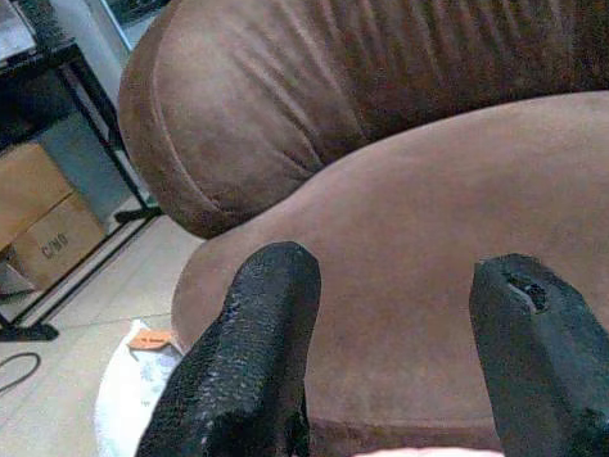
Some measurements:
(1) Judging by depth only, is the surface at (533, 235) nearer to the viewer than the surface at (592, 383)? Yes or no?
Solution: no
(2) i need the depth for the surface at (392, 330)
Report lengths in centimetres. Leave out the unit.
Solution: 41.3
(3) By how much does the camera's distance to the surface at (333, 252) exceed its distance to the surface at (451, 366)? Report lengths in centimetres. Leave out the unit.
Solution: 14.0
